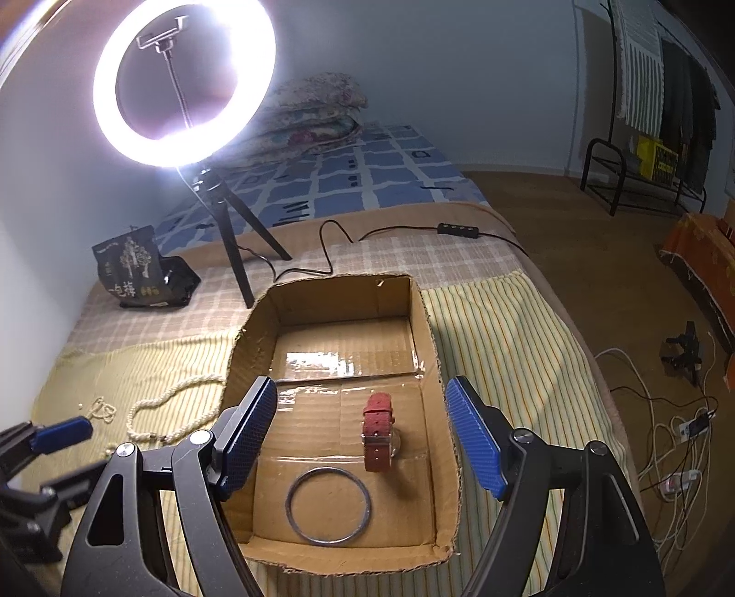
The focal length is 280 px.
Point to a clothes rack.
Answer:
(613, 92)

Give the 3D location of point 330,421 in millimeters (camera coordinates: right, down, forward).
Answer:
(-29, 106, 242)

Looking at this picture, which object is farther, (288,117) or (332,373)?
(288,117)

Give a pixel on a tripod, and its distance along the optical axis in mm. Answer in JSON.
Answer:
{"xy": [232, 243], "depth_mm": 351}

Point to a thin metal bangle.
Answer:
(327, 505)

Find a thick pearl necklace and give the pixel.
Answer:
[172,407]

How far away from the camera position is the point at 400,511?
17.7cm

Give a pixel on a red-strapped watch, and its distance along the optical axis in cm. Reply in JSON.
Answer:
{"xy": [379, 429], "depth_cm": 18.0}

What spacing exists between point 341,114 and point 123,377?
1.003 meters

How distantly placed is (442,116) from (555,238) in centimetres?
89.0

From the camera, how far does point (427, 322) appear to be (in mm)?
236

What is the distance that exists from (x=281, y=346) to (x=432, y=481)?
0.210 m

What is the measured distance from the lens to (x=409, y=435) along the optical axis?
223mm

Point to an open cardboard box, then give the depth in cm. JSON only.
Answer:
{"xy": [421, 318], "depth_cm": 25.5}

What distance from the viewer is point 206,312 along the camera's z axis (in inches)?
15.00

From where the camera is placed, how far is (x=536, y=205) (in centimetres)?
114.6

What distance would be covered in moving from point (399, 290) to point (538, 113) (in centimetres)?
174.6

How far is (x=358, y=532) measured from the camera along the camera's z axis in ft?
0.545

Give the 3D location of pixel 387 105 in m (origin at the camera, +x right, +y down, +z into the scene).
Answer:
(0.133, -1.047, 1.212)

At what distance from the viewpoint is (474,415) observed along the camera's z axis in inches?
3.37

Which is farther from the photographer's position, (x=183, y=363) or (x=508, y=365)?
(x=183, y=363)

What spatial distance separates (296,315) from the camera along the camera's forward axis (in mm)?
318

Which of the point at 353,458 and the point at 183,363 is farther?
the point at 183,363
